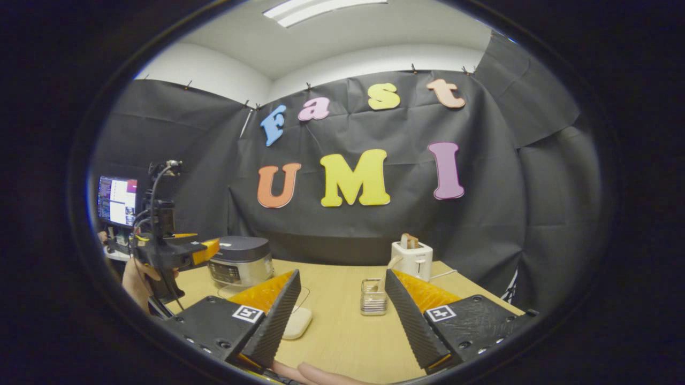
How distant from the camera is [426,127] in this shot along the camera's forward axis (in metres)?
0.720

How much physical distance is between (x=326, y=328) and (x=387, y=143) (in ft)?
2.892

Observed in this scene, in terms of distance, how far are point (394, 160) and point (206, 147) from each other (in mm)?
1203

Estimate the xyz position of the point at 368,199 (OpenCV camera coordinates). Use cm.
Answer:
(13.6, -4.7, 82.0)

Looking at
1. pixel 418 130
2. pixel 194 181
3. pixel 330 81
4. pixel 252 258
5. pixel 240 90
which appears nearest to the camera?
pixel 252 258

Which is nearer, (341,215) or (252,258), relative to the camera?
(252,258)

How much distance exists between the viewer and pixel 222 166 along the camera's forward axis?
1.002 metres

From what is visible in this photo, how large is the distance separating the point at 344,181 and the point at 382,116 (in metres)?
0.452

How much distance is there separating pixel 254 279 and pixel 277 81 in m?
2.237

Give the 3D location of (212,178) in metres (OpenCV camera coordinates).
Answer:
(-0.833, -0.223, 0.918)

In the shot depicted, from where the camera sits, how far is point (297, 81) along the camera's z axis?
1.358m

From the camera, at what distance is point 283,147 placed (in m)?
1.018

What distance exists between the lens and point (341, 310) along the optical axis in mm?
417

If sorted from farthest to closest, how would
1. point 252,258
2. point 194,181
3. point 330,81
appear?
point 330,81
point 194,181
point 252,258

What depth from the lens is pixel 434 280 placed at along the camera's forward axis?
1.819ft

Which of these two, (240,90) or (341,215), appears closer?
(341,215)

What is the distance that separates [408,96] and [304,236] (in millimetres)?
1070

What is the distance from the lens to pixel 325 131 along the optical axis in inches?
35.95

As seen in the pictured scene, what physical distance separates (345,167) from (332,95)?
0.599 m

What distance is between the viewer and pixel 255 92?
130.9 cm

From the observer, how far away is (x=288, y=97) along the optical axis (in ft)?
3.470

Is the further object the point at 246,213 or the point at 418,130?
the point at 246,213

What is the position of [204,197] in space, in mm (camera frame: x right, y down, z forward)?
(-873, -83, 893)
